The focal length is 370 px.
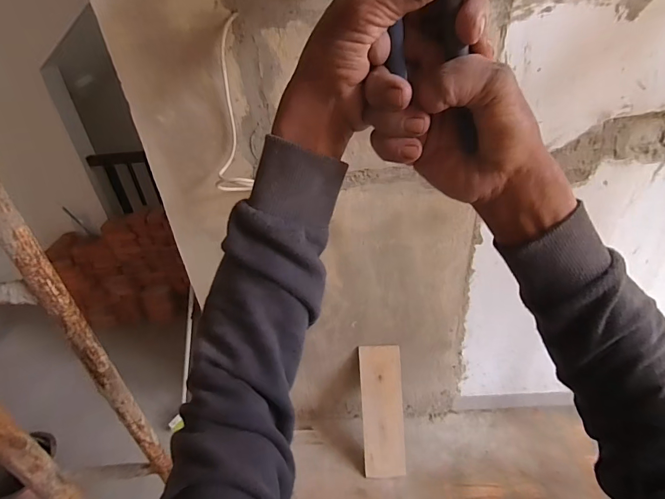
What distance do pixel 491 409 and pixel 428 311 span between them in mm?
557

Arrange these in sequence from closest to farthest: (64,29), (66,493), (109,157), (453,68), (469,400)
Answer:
(453,68) < (66,493) < (469,400) < (64,29) < (109,157)

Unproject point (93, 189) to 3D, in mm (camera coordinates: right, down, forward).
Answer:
(-1293, -326, 2011)

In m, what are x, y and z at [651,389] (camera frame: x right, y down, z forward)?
(0.221, 0.097, 0.258)

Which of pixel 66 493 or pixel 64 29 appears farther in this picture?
pixel 64 29

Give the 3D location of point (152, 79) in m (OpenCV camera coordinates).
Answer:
(-0.433, -0.411, 0.897)

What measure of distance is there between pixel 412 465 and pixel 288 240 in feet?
4.717

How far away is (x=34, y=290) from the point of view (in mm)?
376

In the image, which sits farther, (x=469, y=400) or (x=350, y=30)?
(x=469, y=400)

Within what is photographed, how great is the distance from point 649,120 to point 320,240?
112.0 centimetres

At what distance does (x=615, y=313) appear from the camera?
0.259 metres

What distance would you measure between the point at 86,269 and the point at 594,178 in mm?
2274

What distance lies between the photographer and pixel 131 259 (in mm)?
2046

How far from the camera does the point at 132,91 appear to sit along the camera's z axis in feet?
2.970

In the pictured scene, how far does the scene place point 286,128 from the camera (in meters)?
0.261

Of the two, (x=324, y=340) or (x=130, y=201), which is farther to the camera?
(x=130, y=201)

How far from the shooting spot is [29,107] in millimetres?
1728

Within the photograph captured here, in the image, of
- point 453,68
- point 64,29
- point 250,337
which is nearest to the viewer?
point 453,68

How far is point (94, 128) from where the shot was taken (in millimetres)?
1961

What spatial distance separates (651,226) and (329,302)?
0.968m

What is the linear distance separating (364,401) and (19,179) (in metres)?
1.924

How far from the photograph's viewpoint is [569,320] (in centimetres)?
27.1

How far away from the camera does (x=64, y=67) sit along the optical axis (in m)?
1.765
